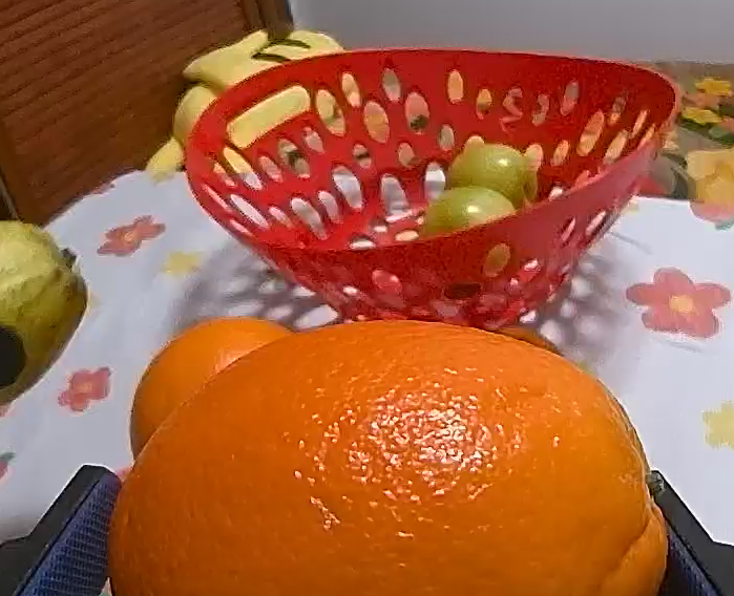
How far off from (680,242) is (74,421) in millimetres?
347

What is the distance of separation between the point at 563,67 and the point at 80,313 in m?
0.30

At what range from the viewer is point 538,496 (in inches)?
2.98

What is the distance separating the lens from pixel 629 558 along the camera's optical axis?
0.08 metres

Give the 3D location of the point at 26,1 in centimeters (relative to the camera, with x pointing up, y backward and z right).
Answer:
(44.1, -79.6, -50.9)

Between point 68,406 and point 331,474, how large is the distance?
0.965 feet

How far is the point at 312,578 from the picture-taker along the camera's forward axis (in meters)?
0.07

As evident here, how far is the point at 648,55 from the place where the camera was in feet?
6.12

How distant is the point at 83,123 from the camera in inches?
37.38

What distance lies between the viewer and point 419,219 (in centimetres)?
40.7

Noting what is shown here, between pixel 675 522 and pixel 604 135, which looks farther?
pixel 604 135

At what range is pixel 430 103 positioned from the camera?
0.40 metres

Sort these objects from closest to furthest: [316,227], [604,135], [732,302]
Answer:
[732,302]
[604,135]
[316,227]

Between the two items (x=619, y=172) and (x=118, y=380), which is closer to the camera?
(x=619, y=172)

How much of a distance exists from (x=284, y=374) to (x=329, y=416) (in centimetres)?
1.1

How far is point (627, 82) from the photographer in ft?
1.02

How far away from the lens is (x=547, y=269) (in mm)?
250

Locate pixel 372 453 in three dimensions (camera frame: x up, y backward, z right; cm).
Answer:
(-1.9, -7.7, 0.1)

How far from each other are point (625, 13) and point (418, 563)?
2151mm

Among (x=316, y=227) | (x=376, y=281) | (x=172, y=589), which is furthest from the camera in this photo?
(x=316, y=227)

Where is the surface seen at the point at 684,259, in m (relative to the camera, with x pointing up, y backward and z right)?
(0.021, -0.324, 0.174)

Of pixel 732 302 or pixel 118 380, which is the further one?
pixel 118 380

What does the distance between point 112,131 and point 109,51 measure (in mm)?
138
